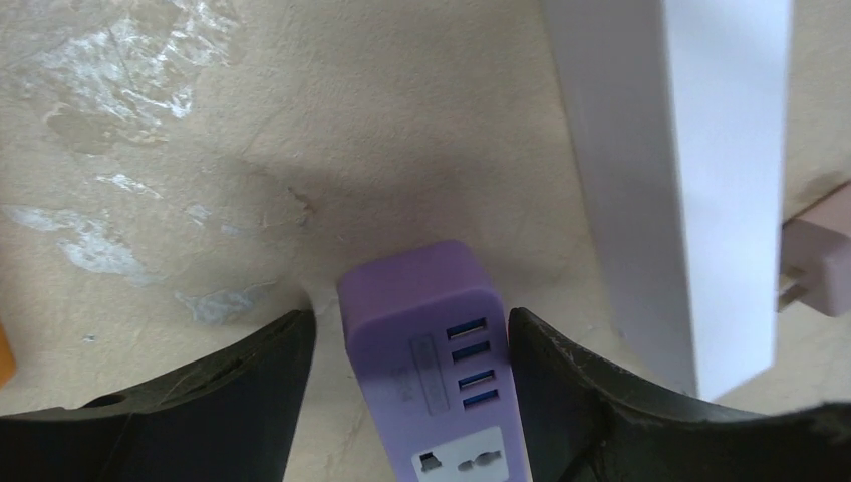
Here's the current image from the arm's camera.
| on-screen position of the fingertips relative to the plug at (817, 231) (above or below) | Below. |
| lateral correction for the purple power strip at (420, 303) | Right: 0.5 centimeters. |
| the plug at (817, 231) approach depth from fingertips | 4.0 centimeters. |
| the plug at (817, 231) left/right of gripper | Right. |
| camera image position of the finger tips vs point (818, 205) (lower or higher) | Lower. |
